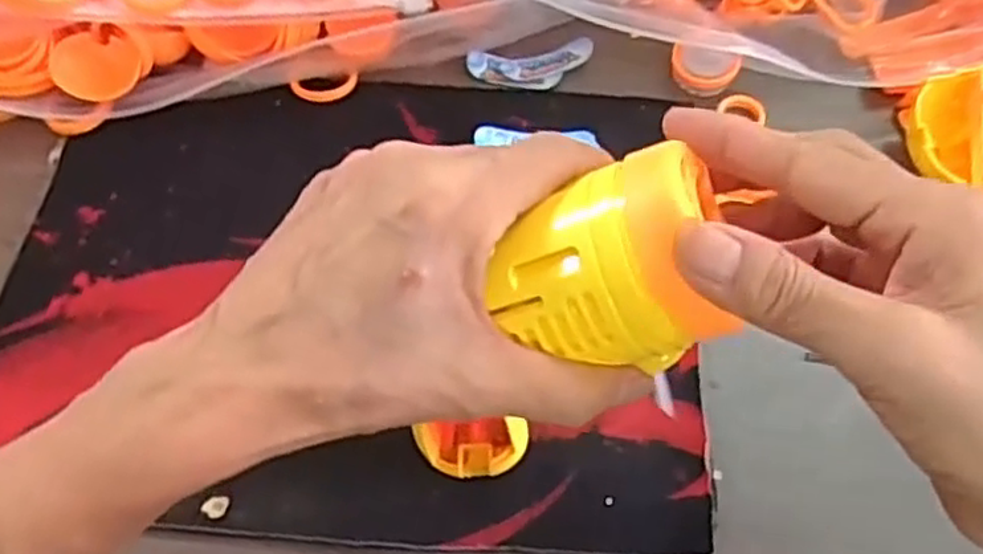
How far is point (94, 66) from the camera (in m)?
0.421
